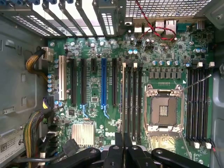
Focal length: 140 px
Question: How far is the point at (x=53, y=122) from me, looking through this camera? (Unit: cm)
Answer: The point at (x=53, y=122) sits about 27 cm away.

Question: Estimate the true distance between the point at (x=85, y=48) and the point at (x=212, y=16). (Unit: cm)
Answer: Looks like 22 cm.

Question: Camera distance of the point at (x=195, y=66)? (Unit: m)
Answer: Looks like 0.24 m.

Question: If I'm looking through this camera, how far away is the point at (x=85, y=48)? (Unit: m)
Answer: 0.27 m from the camera.

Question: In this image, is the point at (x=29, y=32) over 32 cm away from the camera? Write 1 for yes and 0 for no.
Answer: 0

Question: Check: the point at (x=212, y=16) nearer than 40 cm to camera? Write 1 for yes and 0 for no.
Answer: 1

